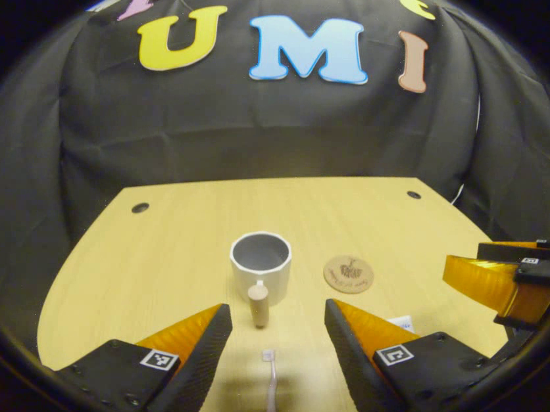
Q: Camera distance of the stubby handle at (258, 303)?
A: Estimated at 0.199m.
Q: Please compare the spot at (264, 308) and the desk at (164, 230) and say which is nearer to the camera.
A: Pretty sure it's the spot at (264, 308).
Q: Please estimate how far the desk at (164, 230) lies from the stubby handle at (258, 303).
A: It's about 0.343m.
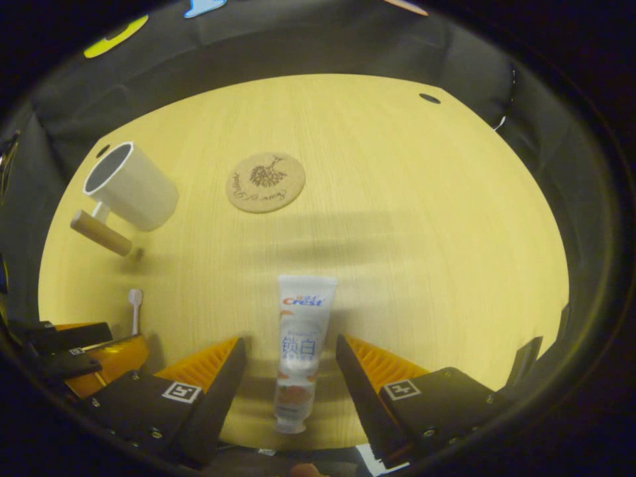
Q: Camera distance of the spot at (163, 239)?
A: Estimated at 0.170m.
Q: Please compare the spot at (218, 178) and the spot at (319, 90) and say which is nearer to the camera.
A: Pretty sure it's the spot at (218, 178).
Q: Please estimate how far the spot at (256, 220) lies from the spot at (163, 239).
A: It's about 0.100m.
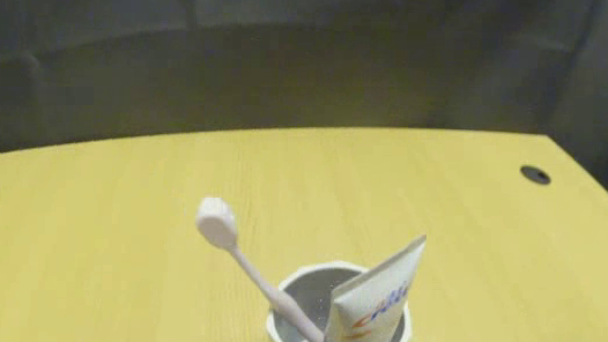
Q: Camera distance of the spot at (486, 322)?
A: Estimated at 0.280m.
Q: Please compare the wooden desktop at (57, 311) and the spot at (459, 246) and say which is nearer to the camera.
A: Pretty sure it's the wooden desktop at (57, 311).
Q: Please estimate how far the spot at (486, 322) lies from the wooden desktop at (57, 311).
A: It's about 0.407m.
